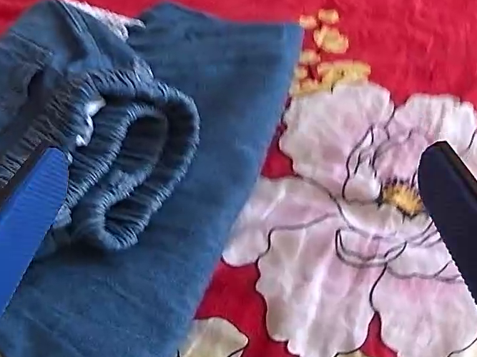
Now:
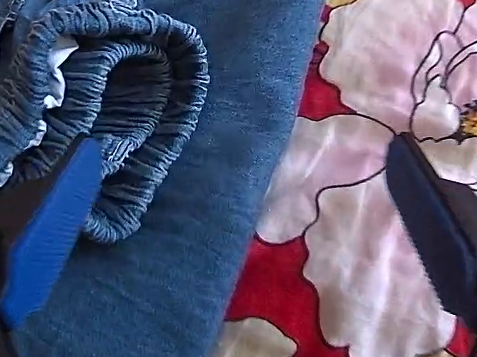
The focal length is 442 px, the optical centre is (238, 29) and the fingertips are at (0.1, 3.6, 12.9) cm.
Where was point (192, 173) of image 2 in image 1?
[177, 206]
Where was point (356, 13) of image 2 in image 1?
[311, 104]
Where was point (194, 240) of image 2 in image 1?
[177, 255]
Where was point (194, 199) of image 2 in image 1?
[179, 226]
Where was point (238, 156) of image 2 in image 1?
[213, 198]
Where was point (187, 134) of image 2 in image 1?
[179, 177]
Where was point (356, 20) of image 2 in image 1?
[310, 109]
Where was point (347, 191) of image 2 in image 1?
[292, 232]
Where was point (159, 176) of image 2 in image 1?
[156, 206]
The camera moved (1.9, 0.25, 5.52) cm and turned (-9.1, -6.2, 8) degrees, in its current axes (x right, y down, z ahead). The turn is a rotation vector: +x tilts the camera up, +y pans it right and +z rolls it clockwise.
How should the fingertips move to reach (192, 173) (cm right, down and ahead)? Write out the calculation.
Same point in image 1: (177, 206)
Lens distortion: noticeable, but triangulation still works here
Corrected for the turn = (177, 206) rotated by (9.1, 6.2, -8) degrees = (246, 131)
Disparity in x = 246 - 192 = 54 px
Pixels from centre = 246 - 238 = 8 px
Depth = (focal length * move right - pixels from centre * move ahead) / disparity = (442 * 1.9 - 8 * 5.52) / 54 = (839.8 - 44.16) / 54 = 795.64 / 54 = 14.7 cm
Right of the camera ≈ -1.6 cm
Down from the camera ≈ 5.0 cm
From the fingertips = (right, down, depth) - fingertips = (-1.6, 5.0, 14.7) - (0.1, 3.6, 12.9) = (-1.7, 1.4, 1.8) cm
Is that point where the fingertips would close? maybe
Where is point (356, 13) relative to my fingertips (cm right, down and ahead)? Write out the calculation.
Same point in image 1: (311, 104)
Lens distortion: small
Corrected for the turn = (311, 104) rotated by (9.1, 6.2, -8) degrees = (365, 20)
Disparity in x = 365 - 356 = 9 px, too small to triangulate
Depth by eye ≈ 18.3 cm
Right of the camera = (x - centre x) * depth / focal length = (356 - 238) * 18.3 / 442 = 4.9 cm
Down from the camera = (y - centre y) * depth / focal length = (13 - 29) * 18.3 / 442 = -0.7 cm
From the fingertips = (right, down, depth) - fingertips = (4.9, -0.7, 18.3) - (0.1, 3.6, 12.9) = (4.8, -4.3, 5.4) cm
Is that point where the fingertips would close? no
